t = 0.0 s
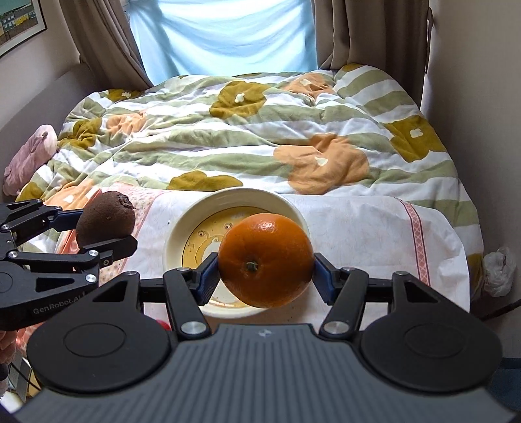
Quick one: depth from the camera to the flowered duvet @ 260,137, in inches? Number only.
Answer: 31.6
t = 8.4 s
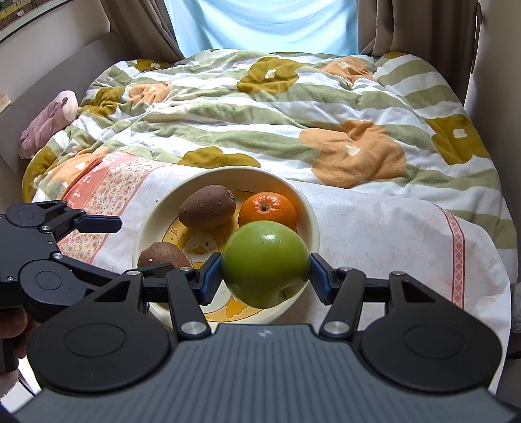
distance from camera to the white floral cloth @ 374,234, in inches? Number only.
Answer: 9.6
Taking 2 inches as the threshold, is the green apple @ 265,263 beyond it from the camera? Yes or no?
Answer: yes
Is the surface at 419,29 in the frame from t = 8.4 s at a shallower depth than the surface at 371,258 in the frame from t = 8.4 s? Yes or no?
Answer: no
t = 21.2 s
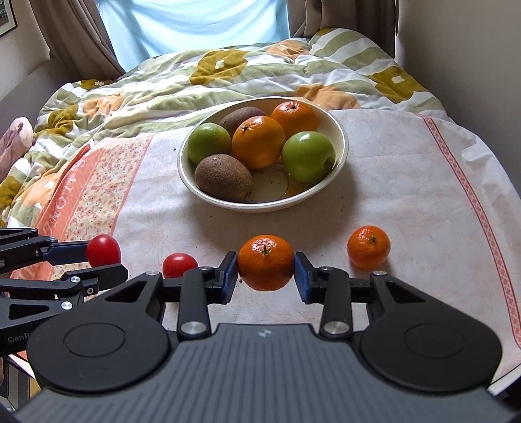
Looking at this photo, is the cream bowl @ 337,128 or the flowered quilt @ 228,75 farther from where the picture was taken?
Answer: flowered quilt
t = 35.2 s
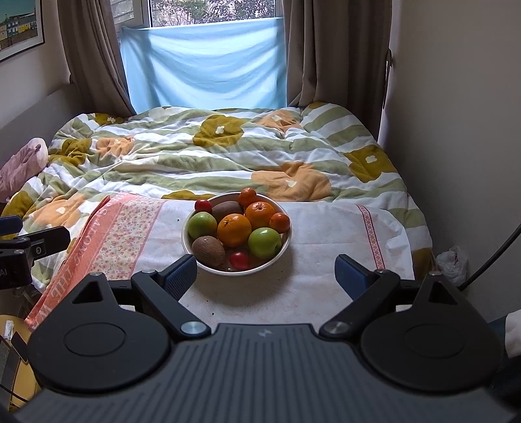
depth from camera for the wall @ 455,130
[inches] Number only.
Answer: 26.7
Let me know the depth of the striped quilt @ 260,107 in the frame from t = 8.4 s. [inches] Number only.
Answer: 28.6
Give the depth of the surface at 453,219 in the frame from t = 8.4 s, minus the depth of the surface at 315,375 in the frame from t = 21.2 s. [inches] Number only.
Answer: 7.8
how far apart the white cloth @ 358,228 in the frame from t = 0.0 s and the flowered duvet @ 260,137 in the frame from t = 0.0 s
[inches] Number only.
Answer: 21.7
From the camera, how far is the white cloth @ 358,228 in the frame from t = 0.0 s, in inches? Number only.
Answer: 13.1
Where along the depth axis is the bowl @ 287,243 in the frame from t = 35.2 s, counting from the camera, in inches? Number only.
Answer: 15.6
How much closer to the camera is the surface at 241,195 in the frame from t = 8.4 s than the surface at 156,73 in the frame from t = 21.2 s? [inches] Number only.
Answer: 27.7
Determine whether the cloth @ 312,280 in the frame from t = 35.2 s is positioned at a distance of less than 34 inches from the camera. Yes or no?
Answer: yes
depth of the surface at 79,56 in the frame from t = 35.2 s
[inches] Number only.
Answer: 42.1
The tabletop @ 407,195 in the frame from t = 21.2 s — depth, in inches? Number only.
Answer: 9.3
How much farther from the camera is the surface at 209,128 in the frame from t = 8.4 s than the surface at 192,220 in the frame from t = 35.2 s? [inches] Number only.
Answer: 12.7
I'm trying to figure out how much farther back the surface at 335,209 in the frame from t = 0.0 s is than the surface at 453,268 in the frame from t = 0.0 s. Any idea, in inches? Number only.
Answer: 4.6
